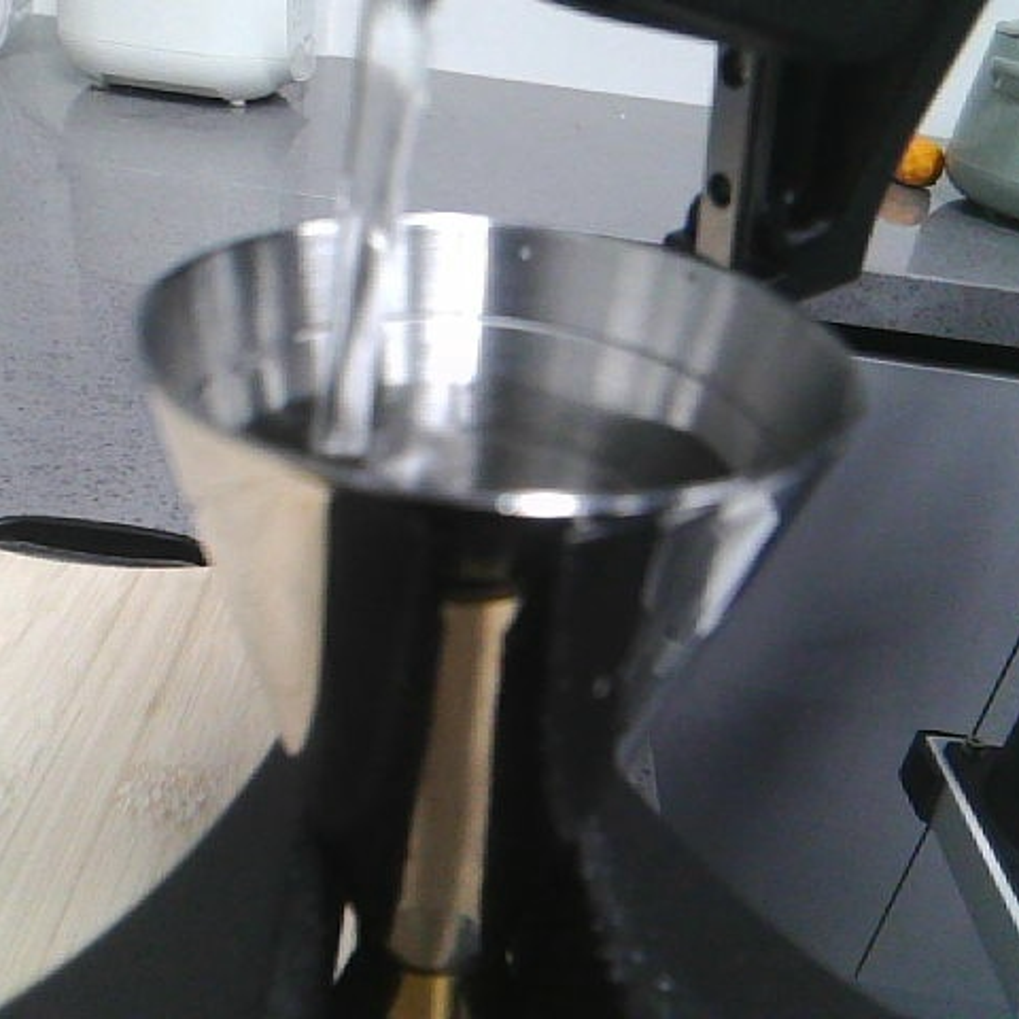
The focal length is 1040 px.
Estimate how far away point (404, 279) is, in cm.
13.3
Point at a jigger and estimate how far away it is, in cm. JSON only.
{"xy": [472, 603], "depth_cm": 6.7}
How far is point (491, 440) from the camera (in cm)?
13.6
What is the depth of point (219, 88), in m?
0.904
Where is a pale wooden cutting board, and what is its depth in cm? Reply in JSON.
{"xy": [1, 733], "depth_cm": 23.7}
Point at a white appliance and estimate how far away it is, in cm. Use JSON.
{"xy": [232, 52], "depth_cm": 88.1}
